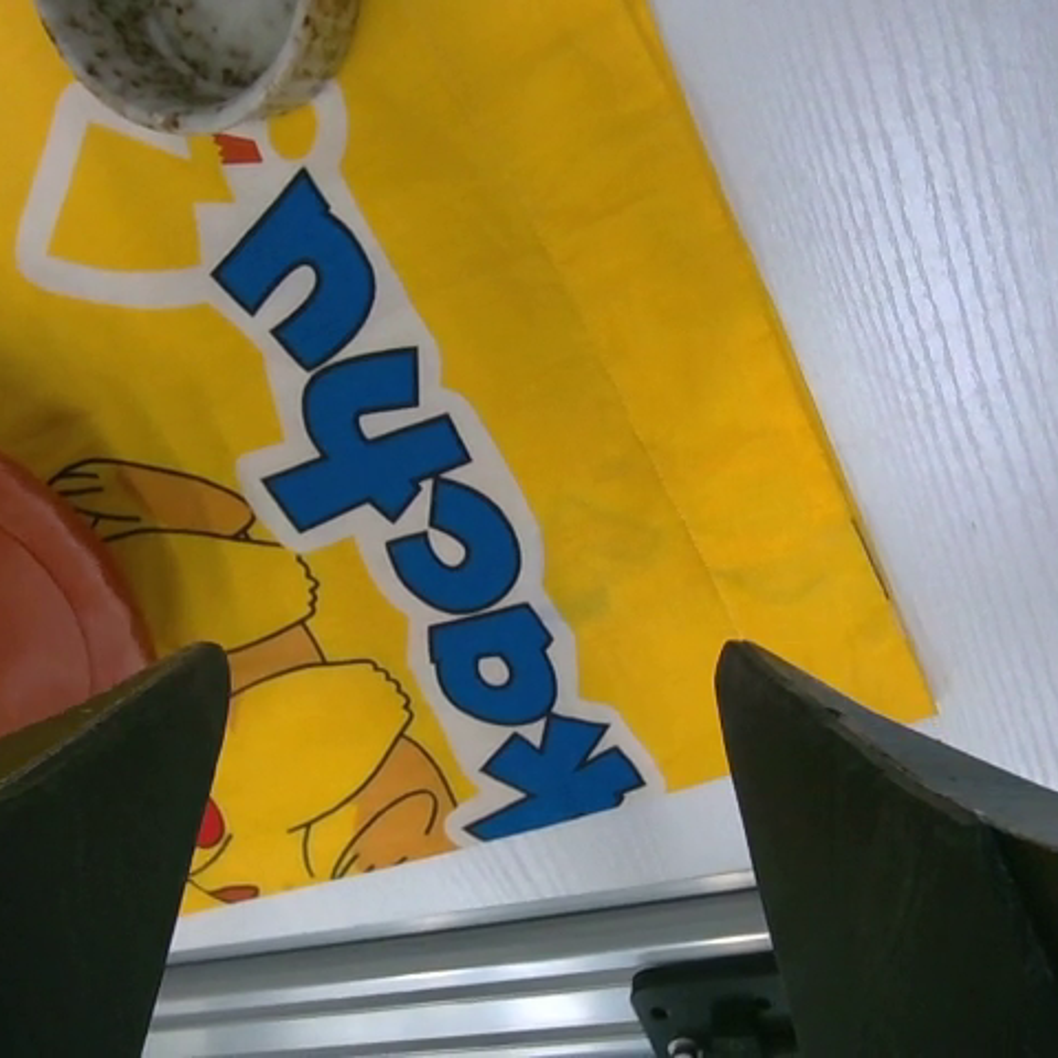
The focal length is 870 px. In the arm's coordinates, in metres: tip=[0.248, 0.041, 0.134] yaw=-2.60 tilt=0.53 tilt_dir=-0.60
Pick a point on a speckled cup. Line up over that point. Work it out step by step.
Speckled cup: pixel (175, 65)
Going straight down, the gripper lands at: (568, 457)
Error right in the picture ≈ -0.110 m
Error up in the picture ≈ 0.104 m
Picture right, in the arm's axes = (cos(yaw), sin(yaw)) = (cos(-2.60), sin(-2.60)) = (-0.857, -0.516)
Picture up, in the arm's axes = (-sin(yaw), cos(yaw)) = (0.516, -0.857)
Move = error right · picture right + error up · picture up = -0.110 · (-0.857, -0.516) + 0.104 · (0.516, -0.857) = (0.148, -0.032) m
Target = tip + move = (0.248, 0.041) + (0.148, -0.032) = (0.396, 0.009) m
Distance to move = √(0.148² + (-0.032)²) = 0.151 m
Lined up to begin with (within 0.02 m)? 0.151 ≥ 0.02, so no
